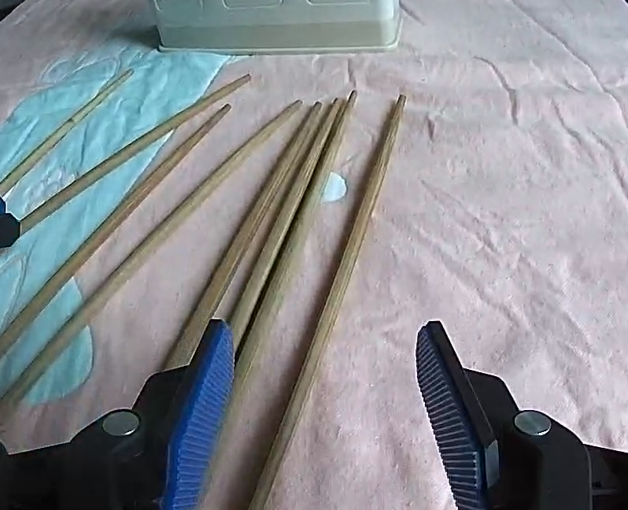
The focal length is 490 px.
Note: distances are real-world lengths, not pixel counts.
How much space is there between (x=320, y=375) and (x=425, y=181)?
0.11m

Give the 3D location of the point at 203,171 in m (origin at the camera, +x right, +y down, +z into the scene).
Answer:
(-0.061, -0.045, 0.258)

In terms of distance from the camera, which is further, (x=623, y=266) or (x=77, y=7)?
(x=77, y=7)

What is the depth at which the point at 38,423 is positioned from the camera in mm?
174

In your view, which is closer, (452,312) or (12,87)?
(452,312)

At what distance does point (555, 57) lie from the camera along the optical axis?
0.954 feet

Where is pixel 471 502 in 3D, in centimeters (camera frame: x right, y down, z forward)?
(2.7, 4.3, 7.3)

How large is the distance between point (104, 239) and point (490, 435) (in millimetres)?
213

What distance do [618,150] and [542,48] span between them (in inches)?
4.58

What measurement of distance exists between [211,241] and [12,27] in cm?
52.3

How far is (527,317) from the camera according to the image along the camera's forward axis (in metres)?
0.18

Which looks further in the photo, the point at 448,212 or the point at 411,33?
the point at 411,33

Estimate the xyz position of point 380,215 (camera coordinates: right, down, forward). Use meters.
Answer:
(0.031, -0.018, 0.223)

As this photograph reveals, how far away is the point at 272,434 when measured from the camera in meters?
0.17

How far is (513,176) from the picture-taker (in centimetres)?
22.8

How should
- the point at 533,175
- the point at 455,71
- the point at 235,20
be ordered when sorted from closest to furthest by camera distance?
the point at 533,175 → the point at 455,71 → the point at 235,20

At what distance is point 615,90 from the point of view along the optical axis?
26.3 cm

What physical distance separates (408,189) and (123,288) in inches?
5.67

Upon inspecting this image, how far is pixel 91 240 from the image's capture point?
22.9cm

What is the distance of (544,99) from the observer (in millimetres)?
262

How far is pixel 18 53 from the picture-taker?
0.42 m

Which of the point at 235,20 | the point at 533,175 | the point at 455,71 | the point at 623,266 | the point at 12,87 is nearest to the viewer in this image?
the point at 623,266

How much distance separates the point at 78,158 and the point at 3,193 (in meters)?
0.06
